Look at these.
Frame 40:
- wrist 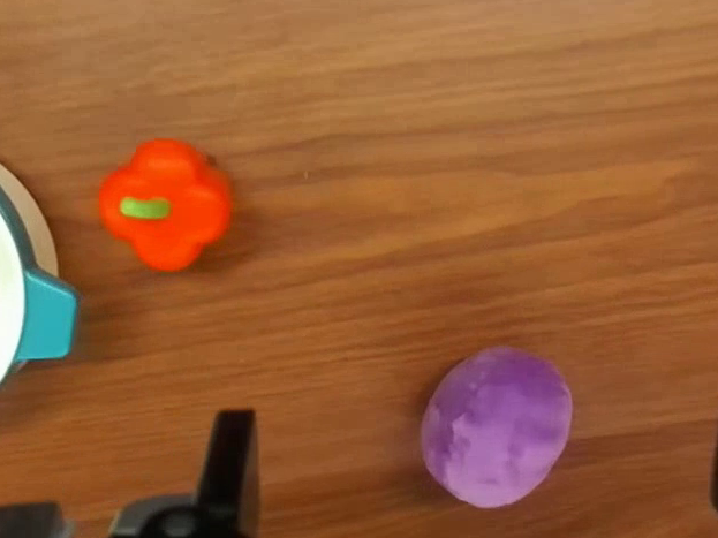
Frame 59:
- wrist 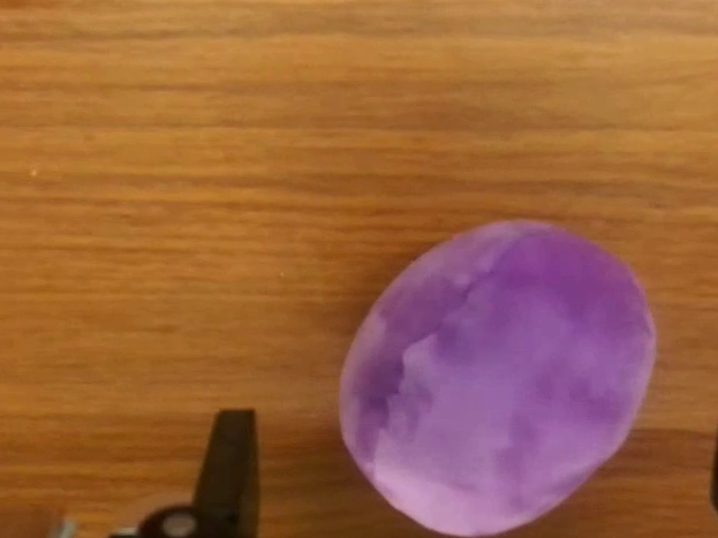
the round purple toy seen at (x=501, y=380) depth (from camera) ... 17.1 cm
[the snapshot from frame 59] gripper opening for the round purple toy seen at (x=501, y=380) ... 7.0 cm
